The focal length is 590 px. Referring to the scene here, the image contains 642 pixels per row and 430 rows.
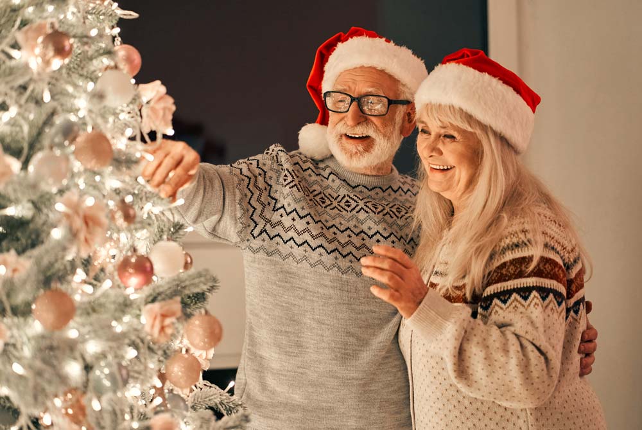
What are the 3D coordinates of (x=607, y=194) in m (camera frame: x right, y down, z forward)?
(1.12, -0.08, 2.30)

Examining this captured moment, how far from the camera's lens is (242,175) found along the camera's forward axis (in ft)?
5.36

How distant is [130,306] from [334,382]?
81 cm

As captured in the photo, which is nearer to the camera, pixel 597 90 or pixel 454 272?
pixel 454 272

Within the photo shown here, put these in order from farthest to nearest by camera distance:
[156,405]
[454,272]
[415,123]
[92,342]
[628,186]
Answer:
[628,186]
[415,123]
[454,272]
[156,405]
[92,342]

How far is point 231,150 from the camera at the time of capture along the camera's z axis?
92.7 inches

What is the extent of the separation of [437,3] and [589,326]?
4.87 feet

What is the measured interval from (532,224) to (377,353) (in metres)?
0.57

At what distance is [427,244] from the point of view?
63.4 inches

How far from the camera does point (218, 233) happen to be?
1659mm

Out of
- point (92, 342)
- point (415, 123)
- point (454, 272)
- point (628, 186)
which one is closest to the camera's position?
point (92, 342)

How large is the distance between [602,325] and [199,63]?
6.19 feet

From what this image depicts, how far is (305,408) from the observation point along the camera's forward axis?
5.21ft

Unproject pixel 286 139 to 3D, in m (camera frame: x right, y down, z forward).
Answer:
(-0.14, -0.31, 2.39)

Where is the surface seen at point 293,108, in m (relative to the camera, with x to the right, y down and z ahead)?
(-0.11, -0.43, 2.40)

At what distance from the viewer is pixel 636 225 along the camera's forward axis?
2203 mm

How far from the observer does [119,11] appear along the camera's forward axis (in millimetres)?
1042

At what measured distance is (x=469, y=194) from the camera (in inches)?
58.4

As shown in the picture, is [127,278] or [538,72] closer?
[127,278]

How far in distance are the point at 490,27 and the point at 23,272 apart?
6.98ft

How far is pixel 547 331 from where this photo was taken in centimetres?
119

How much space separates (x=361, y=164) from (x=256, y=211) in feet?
1.13

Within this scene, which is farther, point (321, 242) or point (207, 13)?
point (207, 13)
